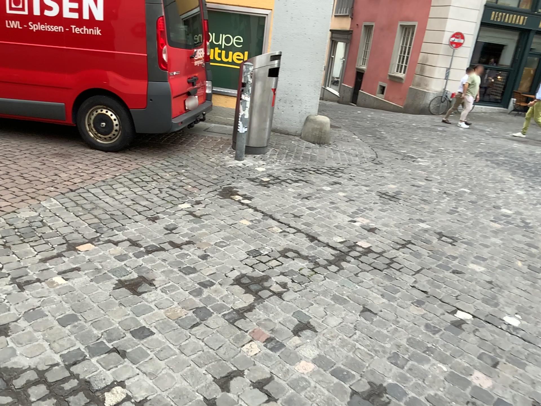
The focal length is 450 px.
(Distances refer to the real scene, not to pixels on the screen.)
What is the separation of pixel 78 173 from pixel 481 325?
12.3ft

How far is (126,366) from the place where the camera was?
6.61 feet

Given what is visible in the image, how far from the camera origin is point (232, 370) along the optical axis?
2.05 metres

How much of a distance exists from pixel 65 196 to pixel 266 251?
73.3 inches

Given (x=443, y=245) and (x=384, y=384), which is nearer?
(x=384, y=384)

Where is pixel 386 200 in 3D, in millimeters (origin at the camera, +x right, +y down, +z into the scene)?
(1244, -24, 4629)

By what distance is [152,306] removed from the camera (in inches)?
96.8

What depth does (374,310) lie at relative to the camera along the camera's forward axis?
2.64m

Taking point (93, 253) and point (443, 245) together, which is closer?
point (93, 253)

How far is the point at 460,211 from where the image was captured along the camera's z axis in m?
4.57

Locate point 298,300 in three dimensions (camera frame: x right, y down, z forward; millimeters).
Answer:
(190, 579, 2680)

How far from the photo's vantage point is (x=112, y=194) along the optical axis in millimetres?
4016

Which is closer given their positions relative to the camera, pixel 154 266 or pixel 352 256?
pixel 154 266

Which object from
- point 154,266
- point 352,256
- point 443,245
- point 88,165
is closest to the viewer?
point 154,266

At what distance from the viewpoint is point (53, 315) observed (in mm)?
2303

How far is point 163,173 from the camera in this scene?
4789 millimetres

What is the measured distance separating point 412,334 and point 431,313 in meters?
0.29

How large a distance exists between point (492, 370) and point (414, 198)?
9.00ft

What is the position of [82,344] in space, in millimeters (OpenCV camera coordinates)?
(-866, 666, 2115)

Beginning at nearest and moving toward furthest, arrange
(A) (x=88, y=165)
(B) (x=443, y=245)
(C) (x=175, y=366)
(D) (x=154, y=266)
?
(C) (x=175, y=366), (D) (x=154, y=266), (B) (x=443, y=245), (A) (x=88, y=165)

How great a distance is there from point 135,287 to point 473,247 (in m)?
2.70

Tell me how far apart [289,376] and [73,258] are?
1.64 meters

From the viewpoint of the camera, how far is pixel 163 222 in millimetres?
3576
